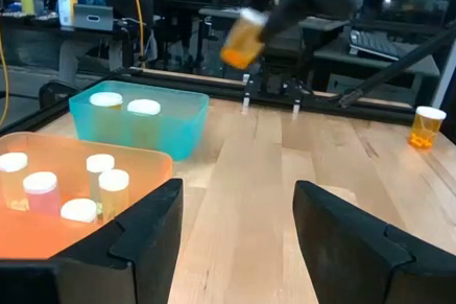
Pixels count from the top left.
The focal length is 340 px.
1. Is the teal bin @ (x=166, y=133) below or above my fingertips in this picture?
In the picture, the teal bin @ (x=166, y=133) is above the fingertips.
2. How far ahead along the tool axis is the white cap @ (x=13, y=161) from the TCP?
Approximately 7.7 inches.
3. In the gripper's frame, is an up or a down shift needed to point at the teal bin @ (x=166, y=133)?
Move down.
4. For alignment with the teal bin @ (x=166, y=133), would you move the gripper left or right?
I'd say left.
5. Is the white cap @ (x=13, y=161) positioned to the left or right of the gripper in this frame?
Left, judging by the image.
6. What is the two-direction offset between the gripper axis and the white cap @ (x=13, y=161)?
Move 7.8 inches left and 2.9 inches down.
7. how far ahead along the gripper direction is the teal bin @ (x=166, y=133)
Around 13.4 inches forward.
